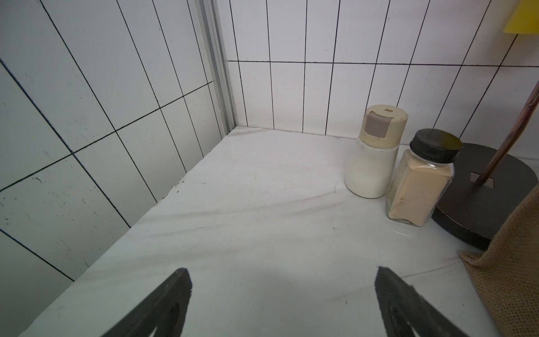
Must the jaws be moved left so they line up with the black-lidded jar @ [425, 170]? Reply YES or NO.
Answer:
NO
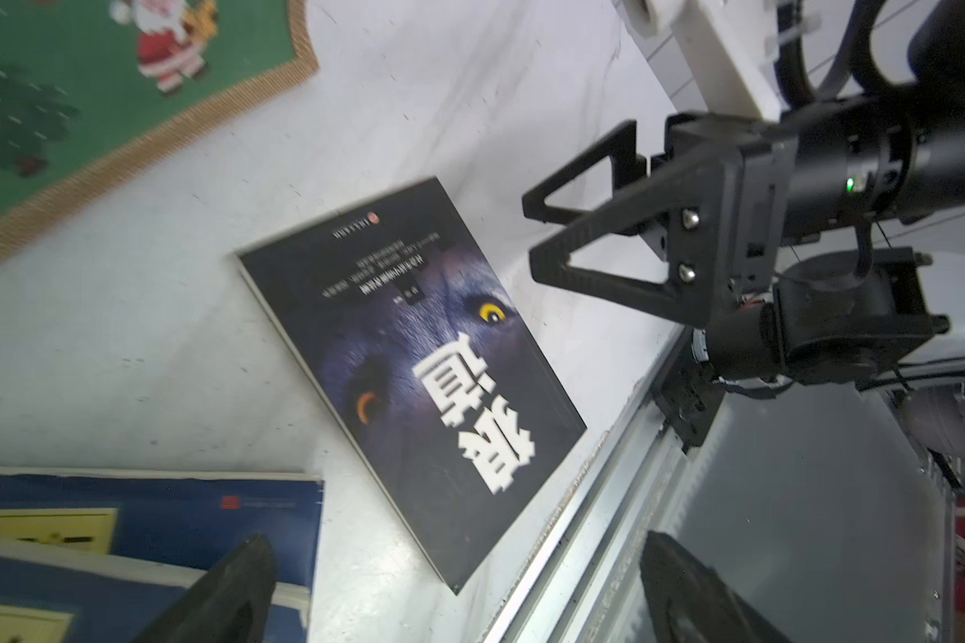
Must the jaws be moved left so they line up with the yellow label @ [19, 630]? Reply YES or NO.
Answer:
YES
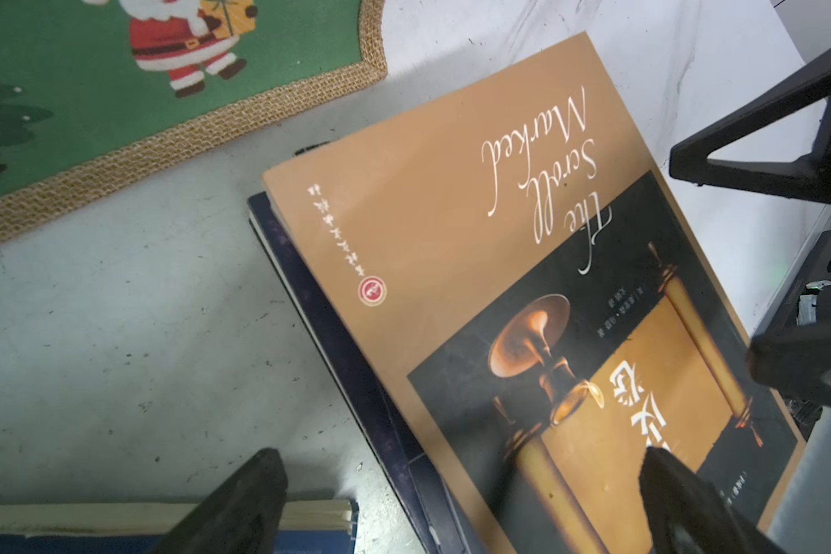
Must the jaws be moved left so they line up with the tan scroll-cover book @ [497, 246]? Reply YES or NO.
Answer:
NO
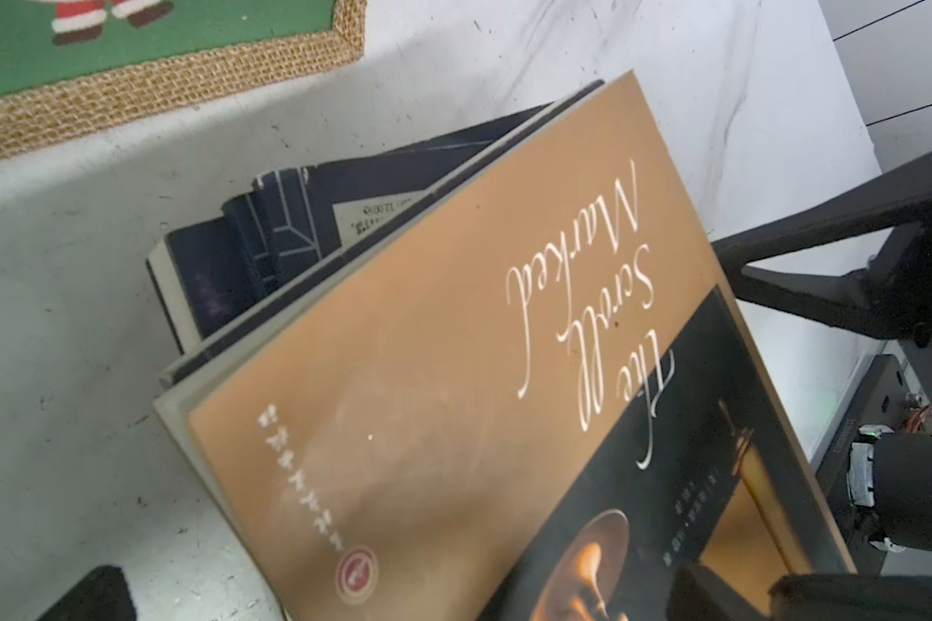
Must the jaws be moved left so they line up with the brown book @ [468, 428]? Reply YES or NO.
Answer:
NO
